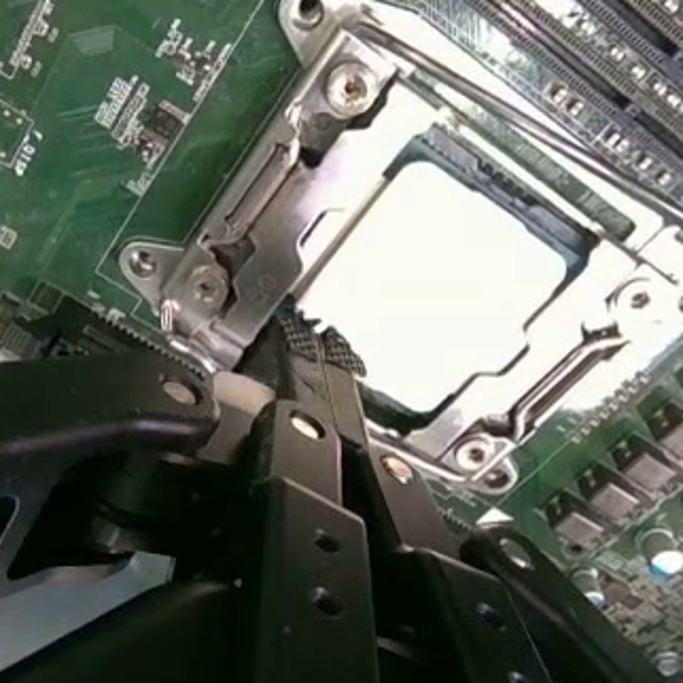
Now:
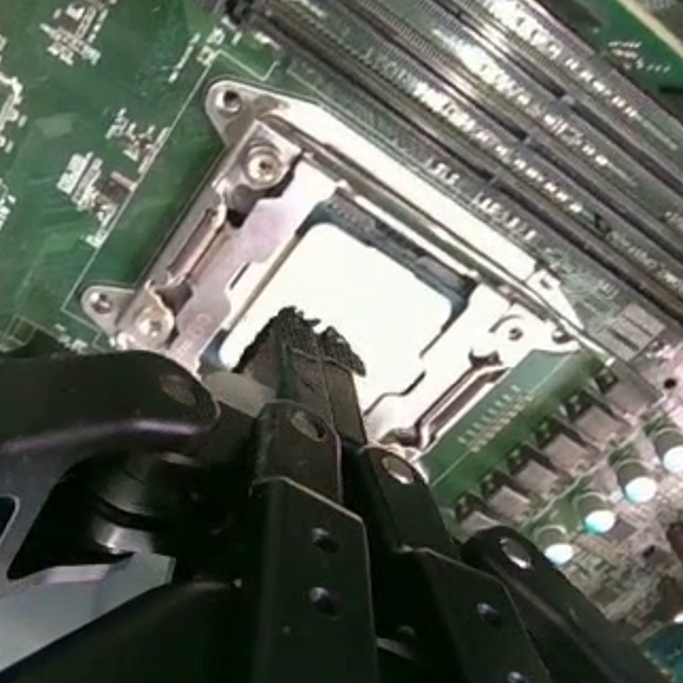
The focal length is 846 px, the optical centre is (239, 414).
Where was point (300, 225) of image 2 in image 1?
[389, 165]
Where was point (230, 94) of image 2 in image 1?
[308, 1]
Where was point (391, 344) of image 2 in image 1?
[488, 314]
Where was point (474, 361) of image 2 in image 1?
[585, 334]
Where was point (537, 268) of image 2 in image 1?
[671, 220]
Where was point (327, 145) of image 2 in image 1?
[429, 62]
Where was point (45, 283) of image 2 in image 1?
[76, 239]
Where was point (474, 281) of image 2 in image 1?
[595, 235]
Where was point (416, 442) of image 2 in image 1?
[510, 432]
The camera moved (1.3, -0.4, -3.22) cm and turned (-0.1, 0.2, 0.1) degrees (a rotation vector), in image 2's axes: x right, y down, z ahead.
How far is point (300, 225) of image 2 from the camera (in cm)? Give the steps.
Match in image 1: (389, 165)
Lens distortion: small
With the camera's turn undone = (389, 165) rotated by (0.1, -0.2, -0.1) degrees = (386, 163)
Shift in x = 386 - 300 = 86 px
Pixels from centre = 386 - 239 = 147 px
Depth = (focal length · move right - pixels from centre · move ahead) / shift = (846 · 1.3 - 147 · (-3.22)) / 86 = (1099.8 - (-473.34)) / 86 = 1573.14 / 86 = 18.3 cm
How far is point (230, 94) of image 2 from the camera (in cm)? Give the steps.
Match in image 1: (308, 1)
Lens distortion: small
With the camera's turn undone = (308, 1) rotated by (0.1, -0.2, -0.1) degrees = (304, -1)
Shift in y = -1 - 94 = -95 px
Pixels from centre = -1 - 414 = -415 px
Depth = (focal length · move down - pixels from centre · move ahead) / shift = (846 · (-0.4) - (-415) · (-3.22)) / (-95) = (-338.4 - 1336.3) / (-95) = -1674.7 / (-95) = 17.6 cm
